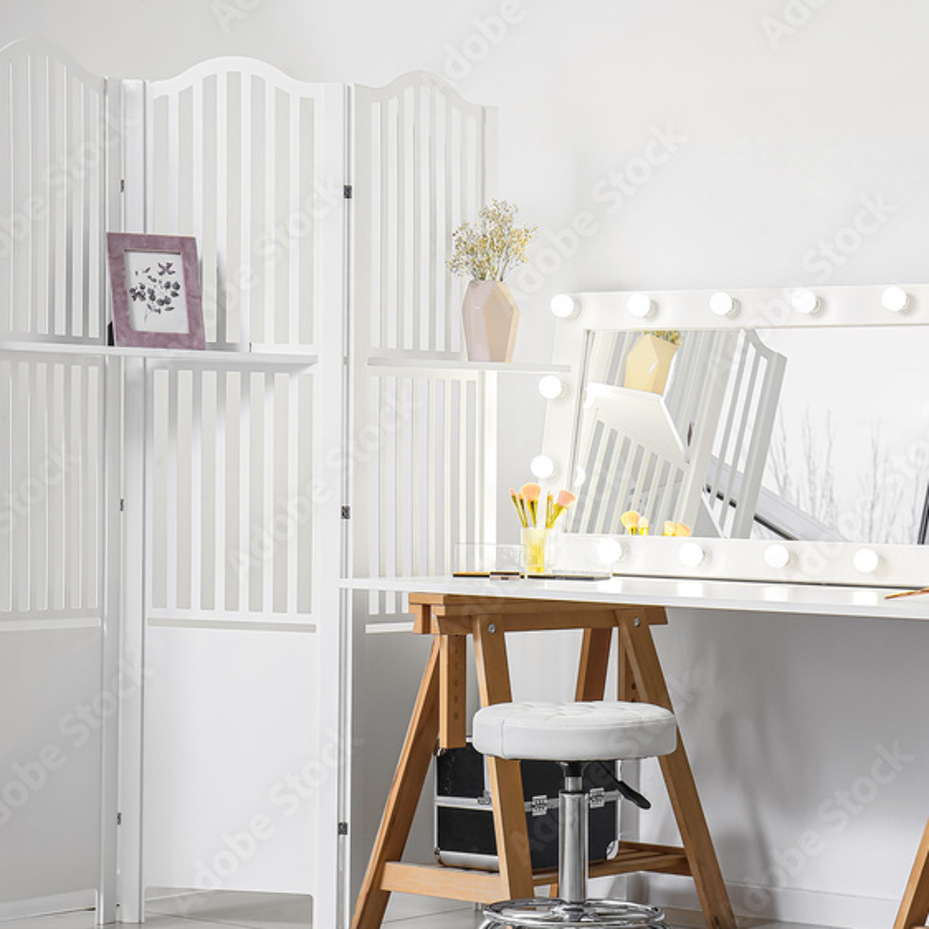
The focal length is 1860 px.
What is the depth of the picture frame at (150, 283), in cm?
447.7
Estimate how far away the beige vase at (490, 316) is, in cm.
465.2
